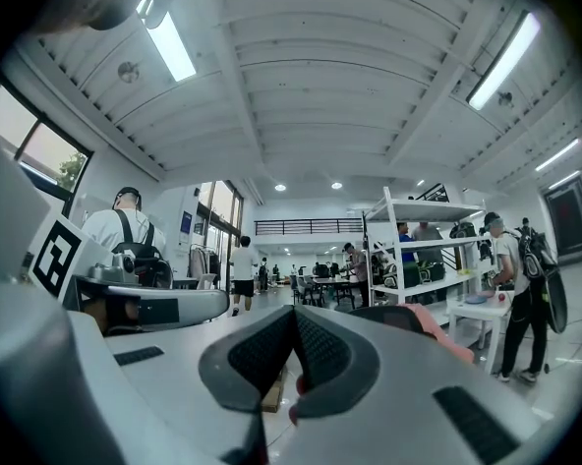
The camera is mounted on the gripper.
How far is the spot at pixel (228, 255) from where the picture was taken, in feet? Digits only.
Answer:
17.5
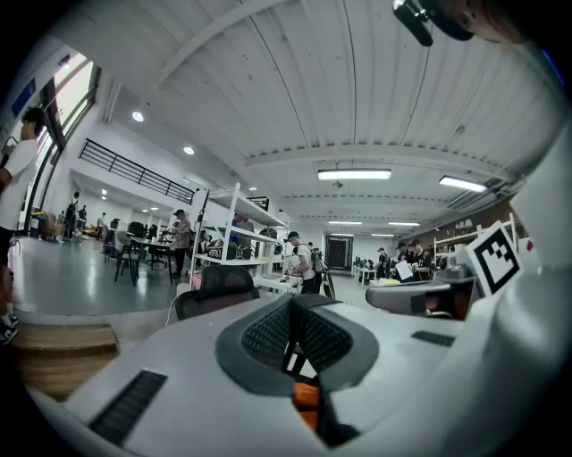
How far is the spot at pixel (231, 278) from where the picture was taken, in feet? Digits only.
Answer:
2.3
